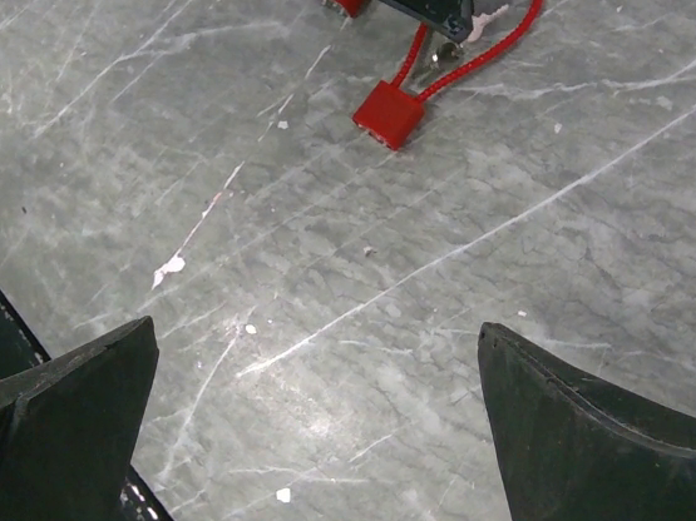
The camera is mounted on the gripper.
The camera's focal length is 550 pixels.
Input: From the camera, how far is the point at x=225, y=61?
Output: 40.6 cm
Input: At what distance from the camera does the point at x=351, y=452 appear?
Output: 32.6 cm
Input: When you look at this picture and think about how far things are from the camera, which would you say is nearer, the point at x=470, y=99 or the point at x=235, y=16?
Output: the point at x=470, y=99
Input: Could you tell me how far apart the point at x=399, y=35 and the point at x=351, y=452 really are?
Output: 26.7 cm
Input: Check: the point at x=399, y=35 nearer than 27 cm to camera? Reply YES or NO.
Output: NO
